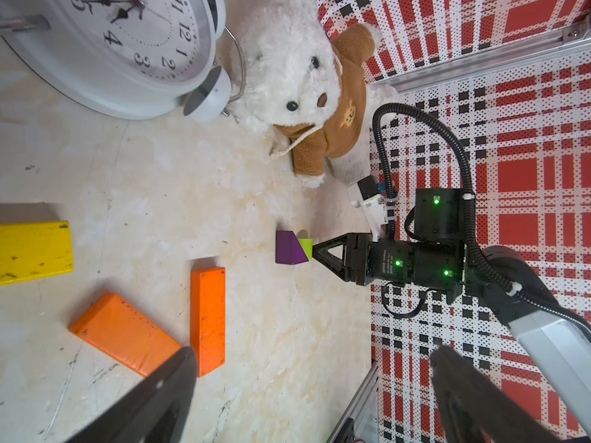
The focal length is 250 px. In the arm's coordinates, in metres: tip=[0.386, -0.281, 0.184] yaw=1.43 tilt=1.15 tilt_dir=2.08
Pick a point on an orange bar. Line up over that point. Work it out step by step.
Orange bar: pixel (113, 326)
Where the gripper would land: (116, 313)
Error right in the image: about -0.001 m
Error up in the image: about -0.008 m
Image right, in the arm's axes = (cos(yaw), sin(yaw)) = (cos(1.43), sin(1.43)) = (0.140, 0.990)
Image up, in the arm's axes = (-sin(yaw), cos(yaw)) = (-0.990, 0.140)
Move = error right * image right + error up * image up = -0.001 * (0.140, 0.990) + (-0.008) * (-0.990, 0.140) = (0.008, -0.002) m
Target = tip + move = (0.386, -0.281) + (0.008, -0.002) = (0.394, -0.283) m
Distance to move = sqrt(0.008^2 + (-0.002)^2) = 0.008 m
Lined up before moving (within 0.02 m)? 0.008 < 0.02, so yes
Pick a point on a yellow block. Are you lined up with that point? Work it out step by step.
Yellow block: pixel (42, 245)
Where the gripper would land: (116, 313)
Error right in the image: about -0.040 m
Error up in the image: about 0.043 m
Image right, in the arm's axes = (cos(yaw), sin(yaw)) = (cos(1.43), sin(1.43)) = (0.140, 0.990)
Image up, in the arm's axes = (-sin(yaw), cos(yaw)) = (-0.990, 0.140)
Move = error right * image right + error up * image up = -0.040 * (0.140, 0.990) + 0.043 * (-0.990, 0.140) = (-0.048, -0.034) m
Target = tip + move = (0.386, -0.281) + (-0.048, -0.034) = (0.338, -0.315) m
Distance to move = sqrt((-0.048)^2 + (-0.034)^2) = 0.059 m
Lined up (within 0.02 m)? 0.059 >= 0.02, so no
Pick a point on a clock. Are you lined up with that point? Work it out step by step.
Clock: pixel (126, 54)
Where the gripper would land: (116, 313)
Error right in the image: about -0.022 m (measured parallel to the ground, though from here the point appears right of the landing spot)
Error up in the image: about 0.149 m
Image right, in the arm's axes = (cos(yaw), sin(yaw)) = (cos(1.43), sin(1.43)) = (0.140, 0.990)
Image up, in the arm's axes = (-sin(yaw), cos(yaw)) = (-0.990, 0.140)
Move = error right * image right + error up * image up = -0.022 * (0.140, 0.990) + 0.149 * (-0.990, 0.140) = (-0.151, -0.001) m
Target = tip + move = (0.386, -0.281) + (-0.151, -0.001) = (0.235, -0.282) m
Distance to move = sqrt((-0.151)^2 + (-0.001)^2) = 0.151 m
Lined up (within 0.02 m)? 0.151 >= 0.02, so no
